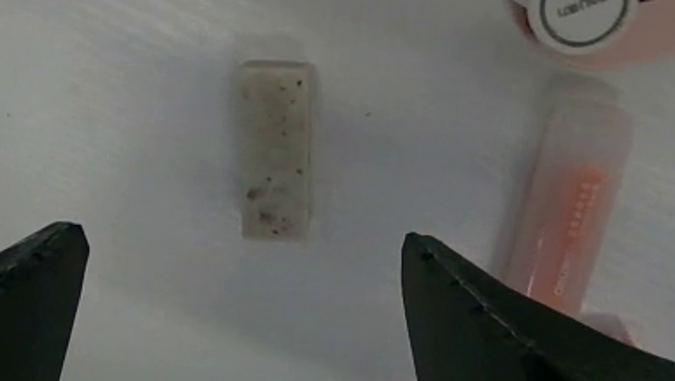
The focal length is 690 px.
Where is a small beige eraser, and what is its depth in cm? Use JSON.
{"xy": [276, 113], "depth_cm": 20.0}
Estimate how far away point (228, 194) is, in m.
0.220
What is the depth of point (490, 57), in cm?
19.8
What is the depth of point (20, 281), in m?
0.114
